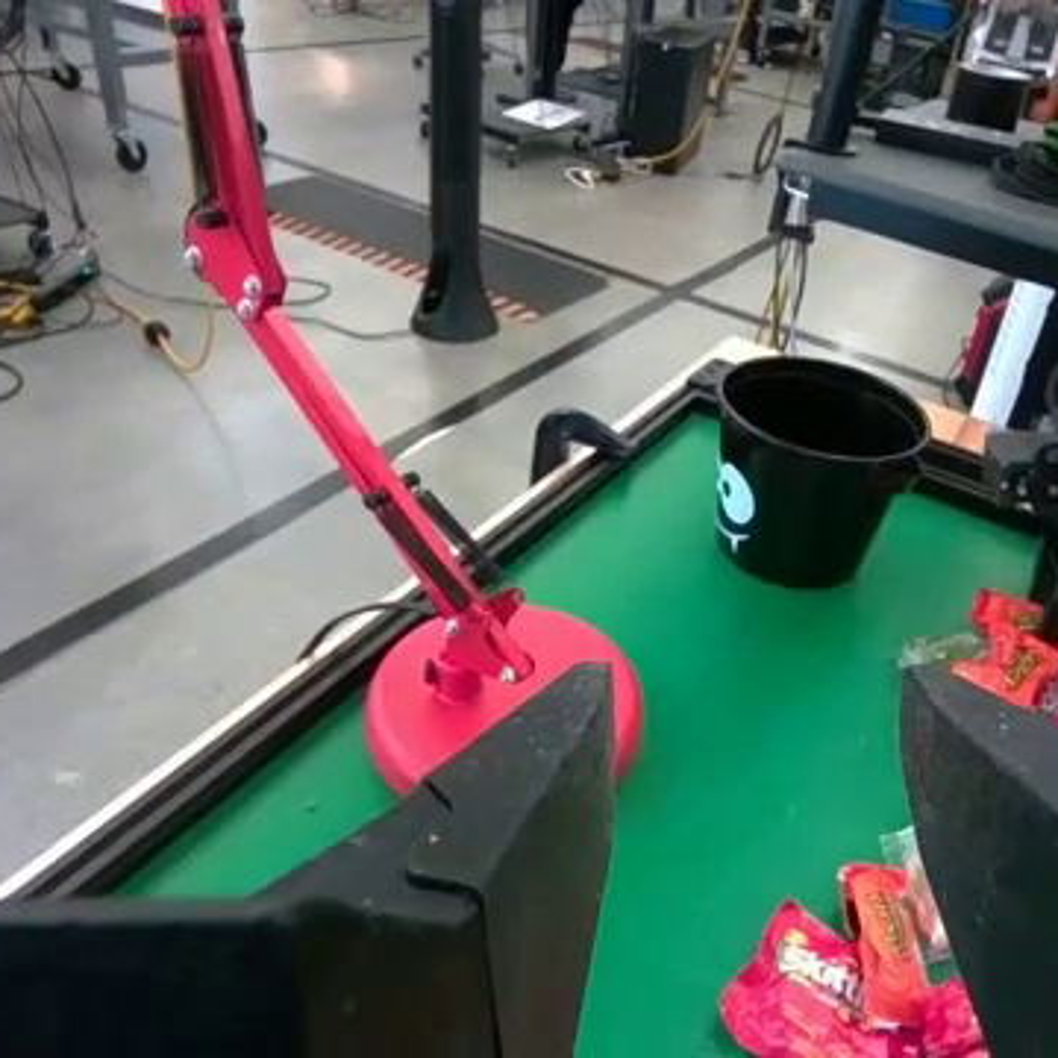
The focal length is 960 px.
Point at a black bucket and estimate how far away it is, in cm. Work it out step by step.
Location: (833, 412)
Opposite edges: (819, 587), (825, 363)
Span in pixels = √((825 − 819)² + (587 − 363)²) = 224 px
Real span ≈ 16.9 cm
Distance = focal length × real span ÷ span in pixels = 960 × 16.9 ÷ 224 = 72.4 cm
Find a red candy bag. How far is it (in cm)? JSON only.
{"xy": [794, 994], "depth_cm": 41.2}
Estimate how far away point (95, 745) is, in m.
1.485
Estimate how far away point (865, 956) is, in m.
0.424
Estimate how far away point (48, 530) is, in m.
1.892
